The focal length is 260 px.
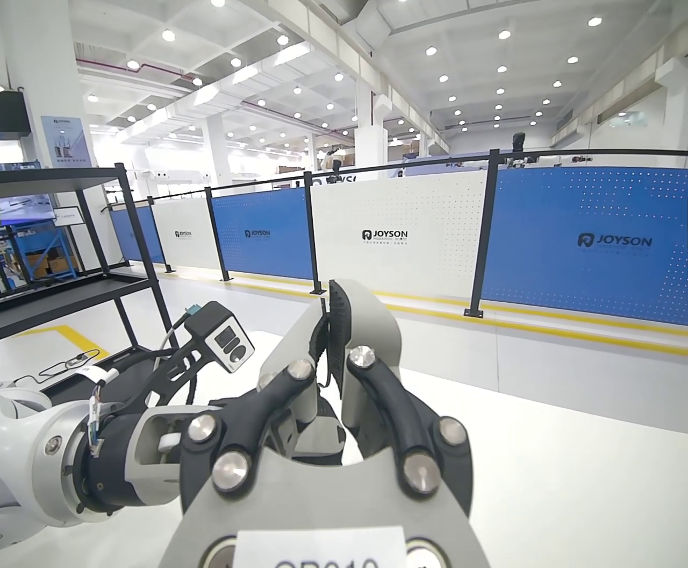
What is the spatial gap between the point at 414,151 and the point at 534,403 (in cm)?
674.6

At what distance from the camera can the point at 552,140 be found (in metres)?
5.799

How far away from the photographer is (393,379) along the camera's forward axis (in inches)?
3.19

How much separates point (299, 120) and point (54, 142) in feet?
15.225

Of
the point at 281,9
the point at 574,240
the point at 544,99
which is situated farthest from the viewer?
the point at 544,99

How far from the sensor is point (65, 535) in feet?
0.917

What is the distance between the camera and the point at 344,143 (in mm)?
6154

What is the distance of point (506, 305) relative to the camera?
1.981 meters

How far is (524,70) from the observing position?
4.249 m

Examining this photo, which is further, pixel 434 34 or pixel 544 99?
pixel 544 99

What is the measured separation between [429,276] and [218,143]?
4919 millimetres

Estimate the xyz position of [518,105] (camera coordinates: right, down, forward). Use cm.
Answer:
(419.6, -417.8, 549.0)

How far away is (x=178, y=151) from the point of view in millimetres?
4731

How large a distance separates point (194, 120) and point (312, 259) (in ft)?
14.309

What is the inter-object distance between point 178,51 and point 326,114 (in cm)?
308.8

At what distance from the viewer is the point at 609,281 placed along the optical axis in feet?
5.136

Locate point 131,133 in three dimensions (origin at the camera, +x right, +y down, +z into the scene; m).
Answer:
(-3.545, -2.716, 4.331)

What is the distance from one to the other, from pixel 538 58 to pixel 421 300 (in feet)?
16.776

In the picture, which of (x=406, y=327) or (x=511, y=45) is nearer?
(x=406, y=327)

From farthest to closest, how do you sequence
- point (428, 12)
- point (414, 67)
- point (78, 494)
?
1. point (414, 67)
2. point (428, 12)
3. point (78, 494)

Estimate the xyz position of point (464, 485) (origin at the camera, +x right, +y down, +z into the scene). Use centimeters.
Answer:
(3.1, 4.7, 6.1)

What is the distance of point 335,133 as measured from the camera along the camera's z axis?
6033mm

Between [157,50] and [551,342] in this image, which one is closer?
[551,342]
